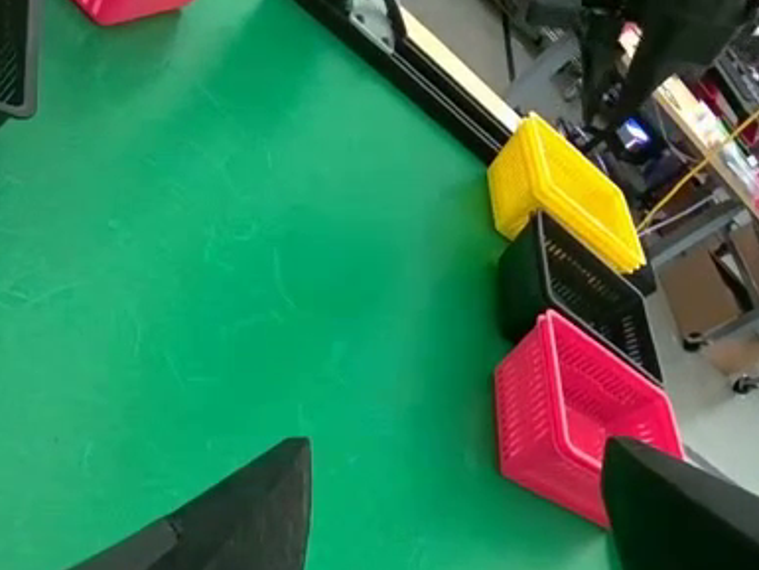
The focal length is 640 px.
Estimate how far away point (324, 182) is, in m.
0.432
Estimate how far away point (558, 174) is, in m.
0.610
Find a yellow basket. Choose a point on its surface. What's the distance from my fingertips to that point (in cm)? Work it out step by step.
Where the fingertips would meet: at (457, 461), depth ≈ 10.9 cm
Yellow basket: at (543, 178), depth ≈ 53.7 cm
Forward = object depth - fingertip depth = 53.7 - 10.9 = 42.8 cm
Right of the fingertips ≈ 11.3 cm
Down from the fingertips ≈ -16.5 cm
Straight-line distance = √(forward² + right² + down²) = √(42.8² + 11.3² + (-16.5)²) = 47.2 cm
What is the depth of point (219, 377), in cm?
29.8
